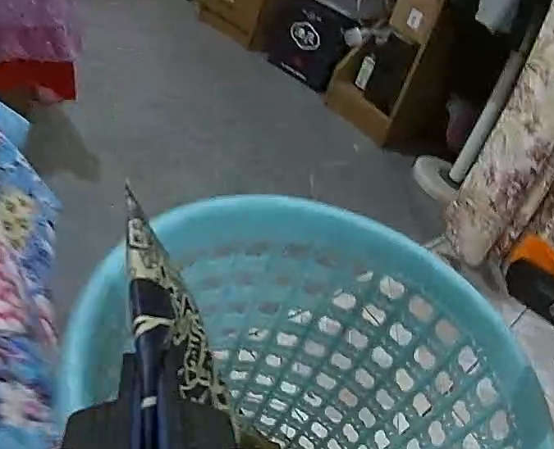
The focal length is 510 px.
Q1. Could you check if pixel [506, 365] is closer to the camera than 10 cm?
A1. Nope.

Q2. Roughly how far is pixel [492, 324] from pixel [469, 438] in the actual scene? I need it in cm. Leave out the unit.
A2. 7.0

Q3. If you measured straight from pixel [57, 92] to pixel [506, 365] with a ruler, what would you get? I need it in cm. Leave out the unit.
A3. 101.8

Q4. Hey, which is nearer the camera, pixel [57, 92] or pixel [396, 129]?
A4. pixel [57, 92]

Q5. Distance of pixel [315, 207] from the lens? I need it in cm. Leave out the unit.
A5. 30.1

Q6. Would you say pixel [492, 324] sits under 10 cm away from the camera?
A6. Nope.

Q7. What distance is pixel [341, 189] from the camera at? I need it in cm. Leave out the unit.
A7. 138.7

